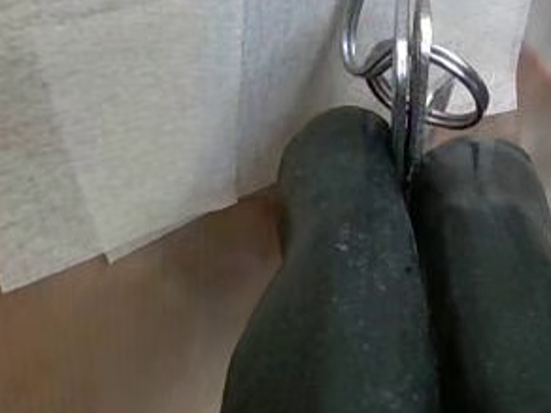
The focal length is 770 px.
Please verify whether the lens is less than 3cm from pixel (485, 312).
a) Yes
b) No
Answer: b
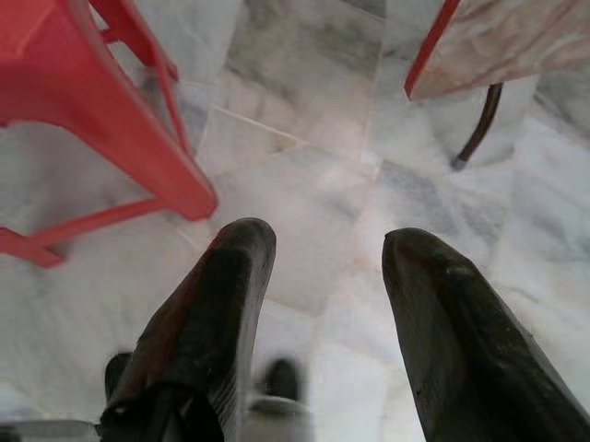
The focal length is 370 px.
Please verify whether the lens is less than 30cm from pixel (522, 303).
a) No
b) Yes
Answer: a
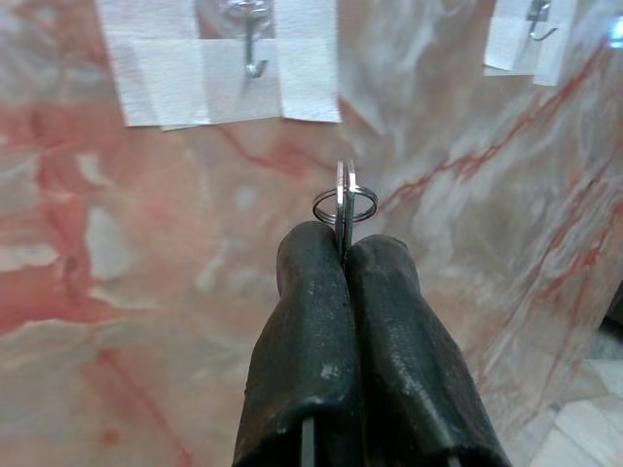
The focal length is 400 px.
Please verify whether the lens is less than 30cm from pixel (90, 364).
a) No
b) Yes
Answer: b
